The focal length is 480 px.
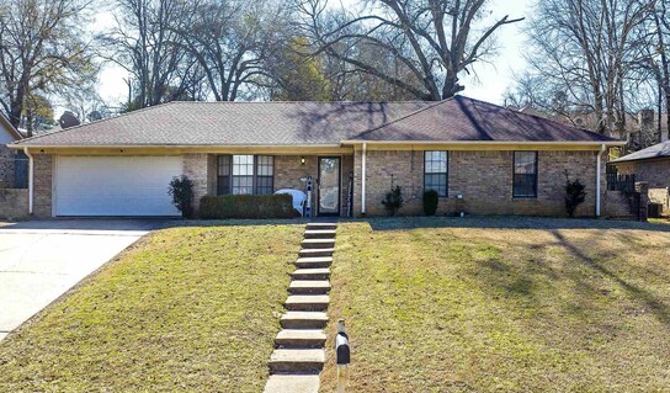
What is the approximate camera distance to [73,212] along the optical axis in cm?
1535

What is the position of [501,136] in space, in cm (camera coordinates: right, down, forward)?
(495, -180, 1447)

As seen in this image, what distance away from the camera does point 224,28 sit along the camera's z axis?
30489mm

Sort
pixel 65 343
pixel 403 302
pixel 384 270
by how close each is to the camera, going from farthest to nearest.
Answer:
pixel 384 270 > pixel 403 302 > pixel 65 343

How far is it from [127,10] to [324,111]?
19.3m

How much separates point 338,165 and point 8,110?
24.3 meters

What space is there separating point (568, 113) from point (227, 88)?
69.6 ft

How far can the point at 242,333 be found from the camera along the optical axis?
5567mm

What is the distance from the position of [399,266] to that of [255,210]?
6764 millimetres

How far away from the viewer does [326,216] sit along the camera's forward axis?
15.5m

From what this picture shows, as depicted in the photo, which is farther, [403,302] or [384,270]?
[384,270]

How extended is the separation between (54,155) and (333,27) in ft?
57.8

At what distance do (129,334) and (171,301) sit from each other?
3.45 ft

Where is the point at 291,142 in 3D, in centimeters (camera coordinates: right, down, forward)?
(-137, -169, 1491)

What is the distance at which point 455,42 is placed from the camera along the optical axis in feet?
88.5

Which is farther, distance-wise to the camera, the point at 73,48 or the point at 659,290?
the point at 73,48

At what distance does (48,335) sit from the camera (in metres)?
5.43

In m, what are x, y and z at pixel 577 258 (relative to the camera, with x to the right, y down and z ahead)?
(4.21, 1.07, 8.53)

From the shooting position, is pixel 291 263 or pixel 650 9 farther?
pixel 650 9

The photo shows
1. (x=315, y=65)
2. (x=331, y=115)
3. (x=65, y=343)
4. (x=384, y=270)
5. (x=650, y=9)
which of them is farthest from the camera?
(x=315, y=65)

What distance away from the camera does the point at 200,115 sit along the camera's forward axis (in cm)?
1775

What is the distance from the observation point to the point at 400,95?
29.4 meters

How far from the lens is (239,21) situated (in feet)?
101
